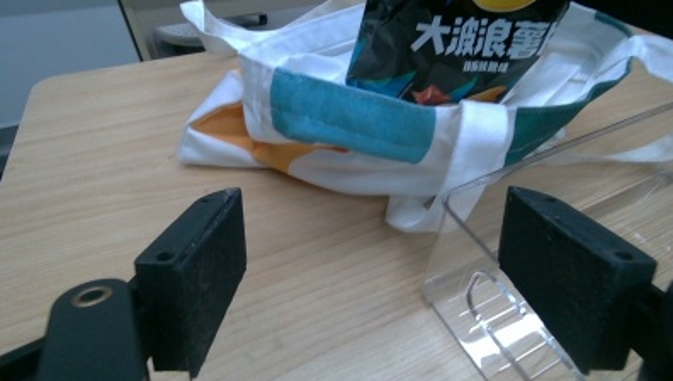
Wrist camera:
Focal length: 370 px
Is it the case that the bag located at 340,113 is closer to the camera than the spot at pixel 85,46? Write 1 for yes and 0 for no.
1
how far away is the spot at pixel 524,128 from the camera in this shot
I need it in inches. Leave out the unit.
7.9
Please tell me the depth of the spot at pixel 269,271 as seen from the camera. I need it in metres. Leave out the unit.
0.236
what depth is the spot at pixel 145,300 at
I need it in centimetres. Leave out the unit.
6.6
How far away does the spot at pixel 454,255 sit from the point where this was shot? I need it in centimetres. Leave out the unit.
19.2
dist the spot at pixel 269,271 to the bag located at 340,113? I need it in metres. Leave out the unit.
0.111
